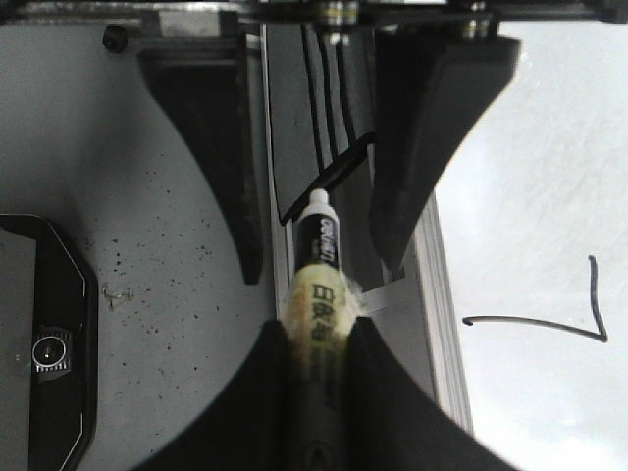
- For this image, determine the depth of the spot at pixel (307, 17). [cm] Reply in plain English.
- 10.3 cm.
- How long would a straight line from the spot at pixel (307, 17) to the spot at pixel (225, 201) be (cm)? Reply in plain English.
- About 4.9 cm, straight-line.
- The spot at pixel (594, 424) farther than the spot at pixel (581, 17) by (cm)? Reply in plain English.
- Depth difference is 13.6 cm.
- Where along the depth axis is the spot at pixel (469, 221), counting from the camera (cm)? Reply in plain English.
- Close to 31.1 cm.
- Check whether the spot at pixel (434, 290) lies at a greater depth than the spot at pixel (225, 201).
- Yep.
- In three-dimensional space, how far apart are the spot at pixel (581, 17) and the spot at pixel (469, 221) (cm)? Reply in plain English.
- 19.9 cm or so.
